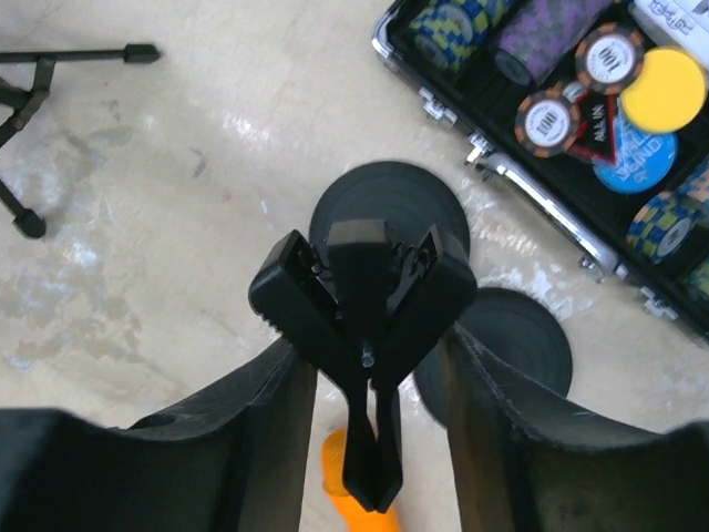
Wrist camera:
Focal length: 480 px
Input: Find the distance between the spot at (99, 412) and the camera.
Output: ~374 millimetres
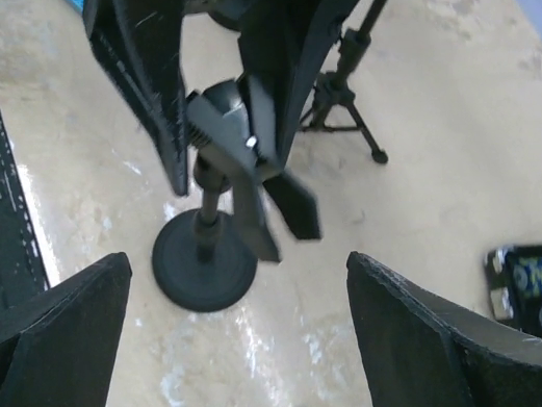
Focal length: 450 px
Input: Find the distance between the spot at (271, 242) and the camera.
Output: ~192 millimetres
